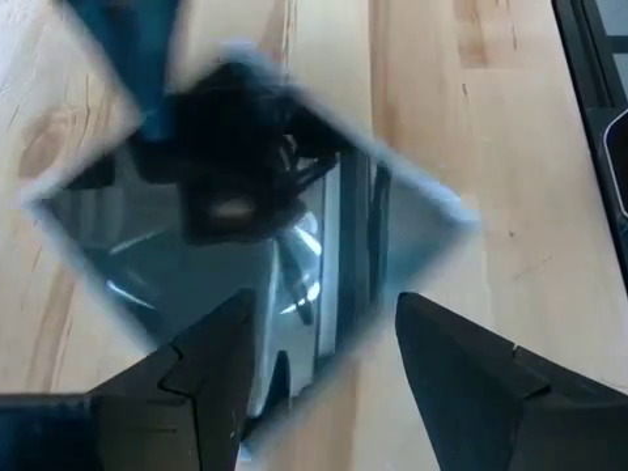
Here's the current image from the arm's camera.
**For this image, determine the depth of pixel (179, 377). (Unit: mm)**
62

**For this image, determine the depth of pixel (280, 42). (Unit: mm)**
221

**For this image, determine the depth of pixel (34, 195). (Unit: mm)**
187

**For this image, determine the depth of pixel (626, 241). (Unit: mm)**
169

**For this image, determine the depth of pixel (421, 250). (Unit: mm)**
175

